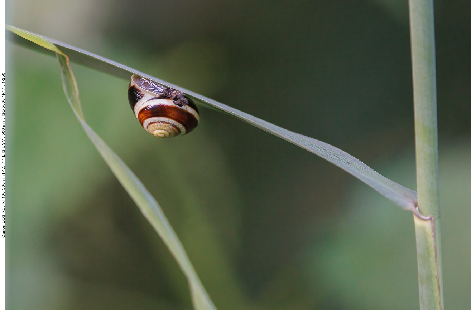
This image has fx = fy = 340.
Looking at this photo, what's the depth of the snail shell? Roughly is fine. Don't use digits.
Nine centimetres.
Tell me the actual length of the snail shell. Roughly is fine. Don't use digits.
Two centimetres.
